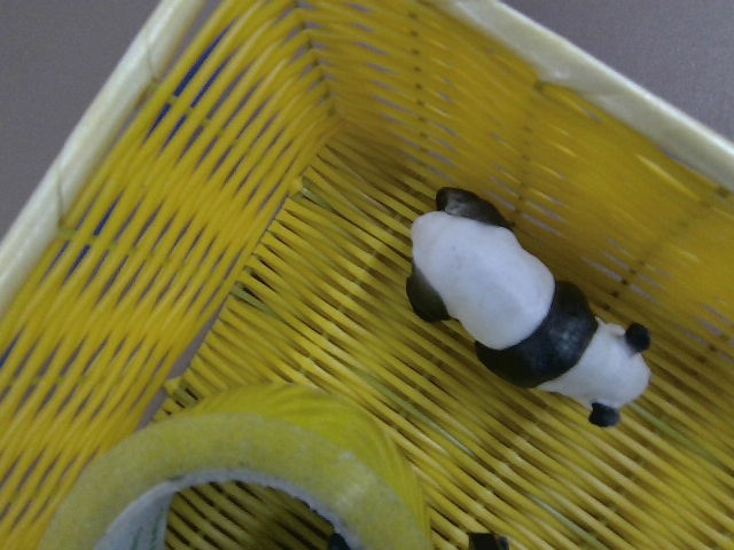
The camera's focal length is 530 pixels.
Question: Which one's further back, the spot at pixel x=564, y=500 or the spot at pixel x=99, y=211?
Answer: The spot at pixel x=564, y=500.

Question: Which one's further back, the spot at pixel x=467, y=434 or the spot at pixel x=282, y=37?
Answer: The spot at pixel x=467, y=434.

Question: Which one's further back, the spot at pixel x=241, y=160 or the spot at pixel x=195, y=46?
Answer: The spot at pixel x=241, y=160.

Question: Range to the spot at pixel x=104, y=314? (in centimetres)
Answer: 16.1 cm.

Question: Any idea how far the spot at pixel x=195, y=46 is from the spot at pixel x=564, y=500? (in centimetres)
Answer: 18.3 cm.

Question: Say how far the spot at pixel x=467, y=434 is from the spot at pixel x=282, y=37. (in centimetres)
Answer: 14.3 cm.

